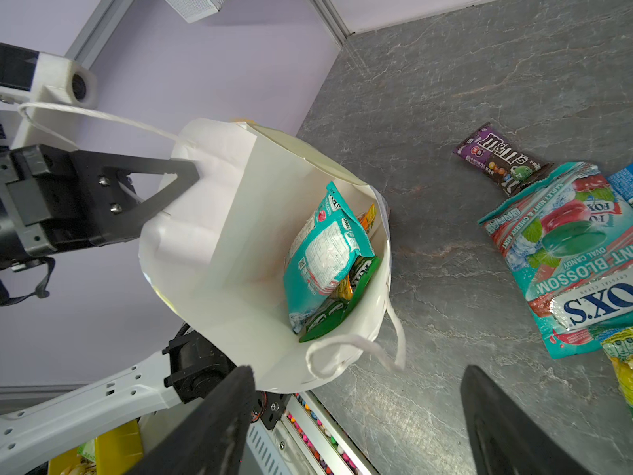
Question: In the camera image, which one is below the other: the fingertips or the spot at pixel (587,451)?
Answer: the spot at pixel (587,451)

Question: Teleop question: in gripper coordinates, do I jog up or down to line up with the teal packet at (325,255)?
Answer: down

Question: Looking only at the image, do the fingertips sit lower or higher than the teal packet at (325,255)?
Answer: lower

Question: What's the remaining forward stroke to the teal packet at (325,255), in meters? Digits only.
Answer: 0.19

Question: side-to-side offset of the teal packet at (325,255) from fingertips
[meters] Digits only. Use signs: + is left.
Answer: 0.03

